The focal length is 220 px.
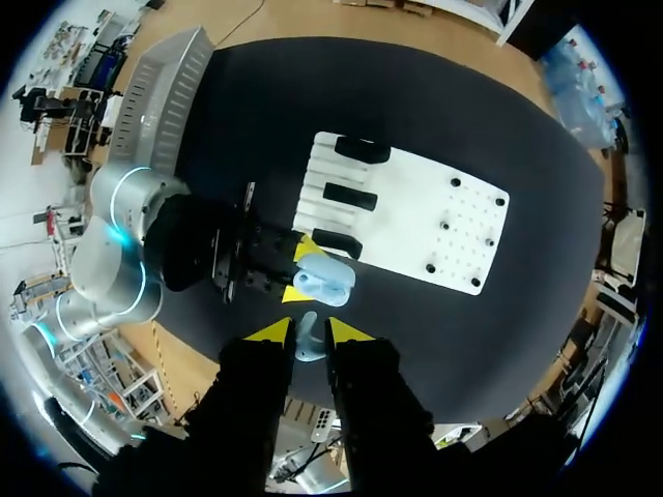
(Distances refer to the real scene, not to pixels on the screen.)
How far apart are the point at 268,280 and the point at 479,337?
1.135ft

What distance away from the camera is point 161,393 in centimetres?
208.4

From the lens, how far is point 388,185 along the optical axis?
264mm

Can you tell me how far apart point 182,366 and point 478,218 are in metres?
2.633

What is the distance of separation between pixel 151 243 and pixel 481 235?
1.208 feet

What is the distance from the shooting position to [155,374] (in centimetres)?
197.3

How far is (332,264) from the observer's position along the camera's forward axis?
6.60 inches

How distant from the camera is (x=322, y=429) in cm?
42.1

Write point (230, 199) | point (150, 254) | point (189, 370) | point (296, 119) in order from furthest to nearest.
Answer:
1. point (189, 370)
2. point (230, 199)
3. point (296, 119)
4. point (150, 254)

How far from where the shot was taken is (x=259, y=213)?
1.043ft

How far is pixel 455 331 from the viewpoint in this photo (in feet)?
0.911

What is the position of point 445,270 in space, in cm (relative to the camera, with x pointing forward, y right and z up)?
(26.3, 17.5, -4.0)

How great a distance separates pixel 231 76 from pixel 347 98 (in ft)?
0.732

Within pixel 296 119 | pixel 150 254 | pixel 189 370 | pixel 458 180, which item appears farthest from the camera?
pixel 189 370

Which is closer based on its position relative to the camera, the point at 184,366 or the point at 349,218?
the point at 349,218

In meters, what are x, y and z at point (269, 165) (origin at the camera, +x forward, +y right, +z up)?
(0.302, -0.070, 0.112)

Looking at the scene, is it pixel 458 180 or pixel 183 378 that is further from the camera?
pixel 183 378

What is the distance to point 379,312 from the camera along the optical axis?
0.301 metres

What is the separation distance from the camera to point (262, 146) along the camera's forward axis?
11.80 inches

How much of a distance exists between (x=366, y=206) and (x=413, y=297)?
151mm

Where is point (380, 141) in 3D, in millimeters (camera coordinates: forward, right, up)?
(262, 83, 133)

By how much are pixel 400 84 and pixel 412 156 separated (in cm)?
11.6

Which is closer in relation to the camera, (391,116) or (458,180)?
(458,180)
